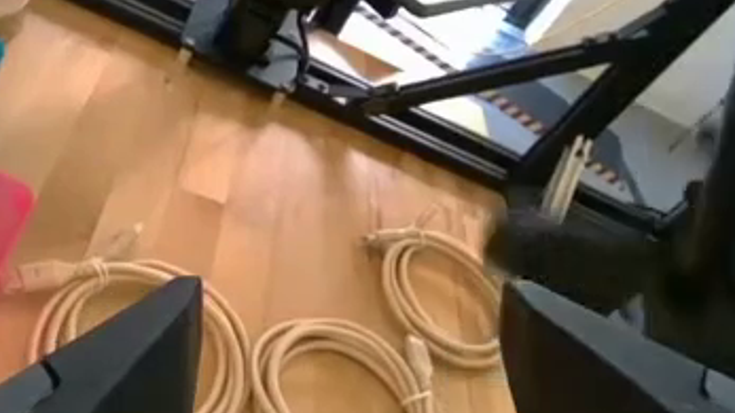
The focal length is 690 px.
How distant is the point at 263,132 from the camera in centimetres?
67.9

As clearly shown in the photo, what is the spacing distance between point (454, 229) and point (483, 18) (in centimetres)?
295.6

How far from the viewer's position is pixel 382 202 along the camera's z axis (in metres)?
0.70

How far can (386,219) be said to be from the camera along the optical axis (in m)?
0.69

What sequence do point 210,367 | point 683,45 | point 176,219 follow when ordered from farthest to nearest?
point 683,45 → point 176,219 → point 210,367

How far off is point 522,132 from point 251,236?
0.47m

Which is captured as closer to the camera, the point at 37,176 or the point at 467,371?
the point at 37,176

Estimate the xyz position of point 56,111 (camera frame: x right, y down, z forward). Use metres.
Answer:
(-0.262, -0.080, 0.548)

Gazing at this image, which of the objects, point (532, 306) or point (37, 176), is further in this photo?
point (37, 176)

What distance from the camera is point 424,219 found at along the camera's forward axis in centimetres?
72.1

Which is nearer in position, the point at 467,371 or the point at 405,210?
the point at 467,371

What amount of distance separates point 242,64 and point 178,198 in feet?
0.66

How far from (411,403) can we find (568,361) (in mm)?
456

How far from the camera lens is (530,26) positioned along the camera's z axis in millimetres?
3646

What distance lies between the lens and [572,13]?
3431mm

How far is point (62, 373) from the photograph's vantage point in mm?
68

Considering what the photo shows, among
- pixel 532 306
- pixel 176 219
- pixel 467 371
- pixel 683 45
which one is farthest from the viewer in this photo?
pixel 683 45

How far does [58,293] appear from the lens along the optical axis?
431 millimetres

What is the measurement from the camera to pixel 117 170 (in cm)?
54.2

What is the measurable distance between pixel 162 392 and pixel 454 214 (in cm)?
68.7

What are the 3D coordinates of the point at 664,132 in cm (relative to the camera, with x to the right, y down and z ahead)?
(152.7, -38.9, 376.1)

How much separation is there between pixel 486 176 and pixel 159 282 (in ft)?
1.50

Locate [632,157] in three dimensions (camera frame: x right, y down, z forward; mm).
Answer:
(1256, -237, 3458)
